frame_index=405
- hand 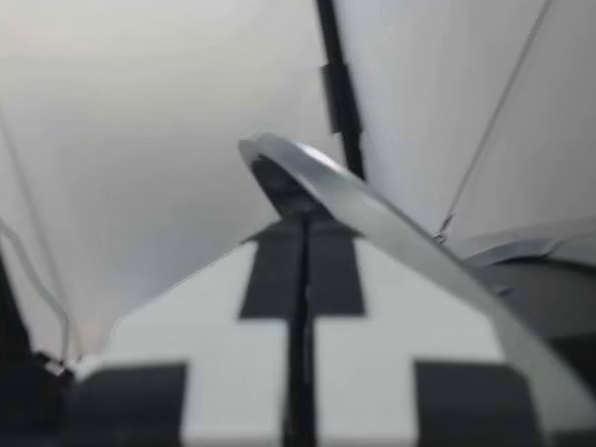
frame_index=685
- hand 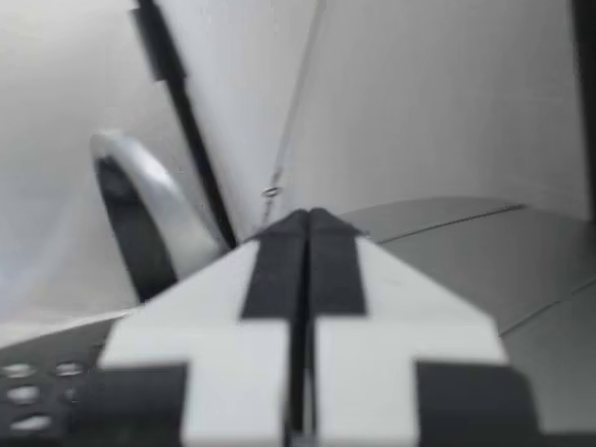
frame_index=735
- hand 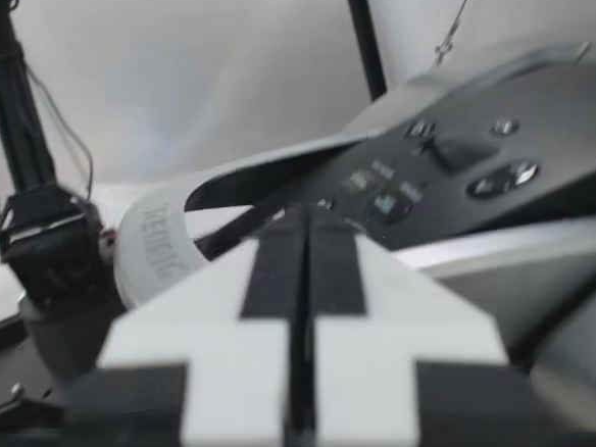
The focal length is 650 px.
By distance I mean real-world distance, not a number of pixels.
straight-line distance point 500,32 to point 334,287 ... 0.56 m
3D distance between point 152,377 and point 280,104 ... 0.84 m
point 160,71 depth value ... 0.87 m
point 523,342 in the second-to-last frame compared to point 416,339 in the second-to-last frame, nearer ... Point 416,339 in the second-to-last frame
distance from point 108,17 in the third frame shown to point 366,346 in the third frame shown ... 0.85 m
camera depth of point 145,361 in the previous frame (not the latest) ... 0.07 m
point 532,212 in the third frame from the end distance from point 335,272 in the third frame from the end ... 0.46 m
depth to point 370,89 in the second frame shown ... 0.45 m
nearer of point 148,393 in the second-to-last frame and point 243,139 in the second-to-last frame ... Point 148,393 in the second-to-last frame
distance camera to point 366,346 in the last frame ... 0.07 m
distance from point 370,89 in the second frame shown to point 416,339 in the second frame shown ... 0.40 m
